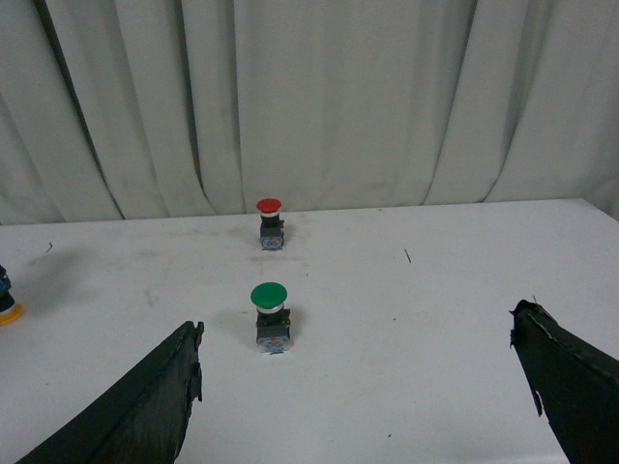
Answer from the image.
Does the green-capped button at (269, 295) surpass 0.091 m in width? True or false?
false

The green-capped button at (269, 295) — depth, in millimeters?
404 mm

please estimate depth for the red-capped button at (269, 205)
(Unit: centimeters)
58.7 cm

